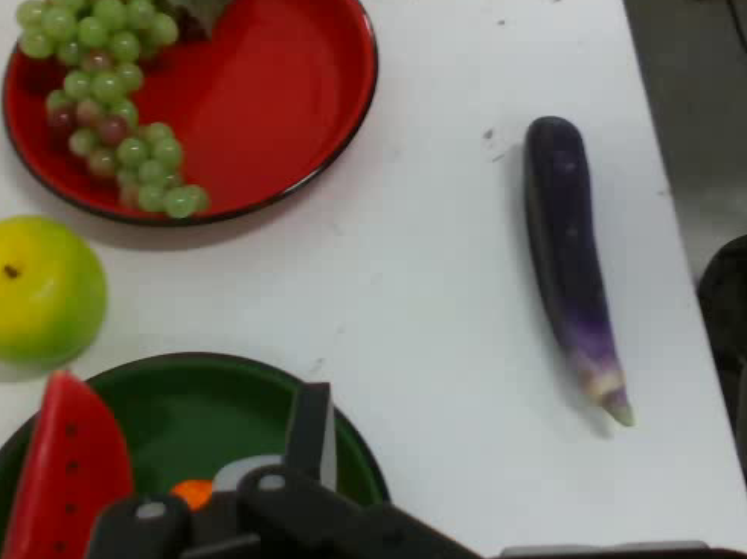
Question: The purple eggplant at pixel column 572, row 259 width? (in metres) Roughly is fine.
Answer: Roughly 0.04m

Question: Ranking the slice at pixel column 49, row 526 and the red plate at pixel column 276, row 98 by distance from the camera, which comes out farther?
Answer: The red plate

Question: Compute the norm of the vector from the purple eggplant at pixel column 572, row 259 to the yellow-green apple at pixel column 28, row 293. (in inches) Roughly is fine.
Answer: Roughly 11in

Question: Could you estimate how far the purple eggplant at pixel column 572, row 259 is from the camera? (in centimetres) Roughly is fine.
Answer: Roughly 51cm

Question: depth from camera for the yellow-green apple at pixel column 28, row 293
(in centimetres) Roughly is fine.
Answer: Roughly 48cm

